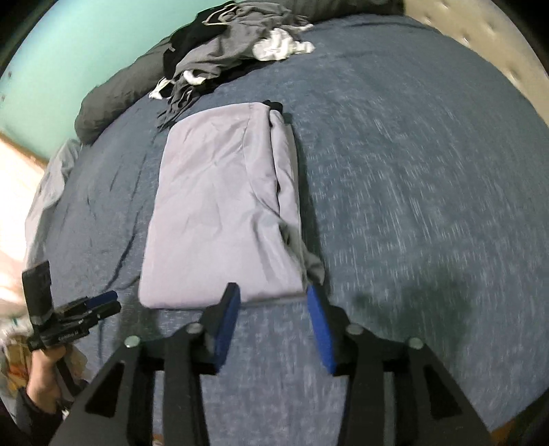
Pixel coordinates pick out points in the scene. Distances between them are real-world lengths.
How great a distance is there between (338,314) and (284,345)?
12.9cm

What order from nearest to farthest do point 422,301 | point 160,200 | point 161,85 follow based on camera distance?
point 422,301
point 160,200
point 161,85

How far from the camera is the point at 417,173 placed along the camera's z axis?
0.649 feet

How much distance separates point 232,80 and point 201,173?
13.62 inches

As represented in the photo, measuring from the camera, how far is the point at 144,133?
1.620 ft

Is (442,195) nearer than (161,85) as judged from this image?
Yes

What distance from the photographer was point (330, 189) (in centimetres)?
23.7

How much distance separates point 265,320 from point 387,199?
0.607ft

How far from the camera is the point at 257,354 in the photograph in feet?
0.638

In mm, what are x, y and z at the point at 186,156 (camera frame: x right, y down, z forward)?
(-138, -123, 299)

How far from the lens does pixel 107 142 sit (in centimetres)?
62.2

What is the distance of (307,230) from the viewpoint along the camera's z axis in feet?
0.753

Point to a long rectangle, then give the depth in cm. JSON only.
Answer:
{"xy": [220, 209], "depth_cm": 23.4}

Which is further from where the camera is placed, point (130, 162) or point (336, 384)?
point (130, 162)

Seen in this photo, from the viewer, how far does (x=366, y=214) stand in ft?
0.687

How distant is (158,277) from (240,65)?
1.769 ft

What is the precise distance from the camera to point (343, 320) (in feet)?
0.268

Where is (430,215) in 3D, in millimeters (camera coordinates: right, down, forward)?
(166, -20, 177)
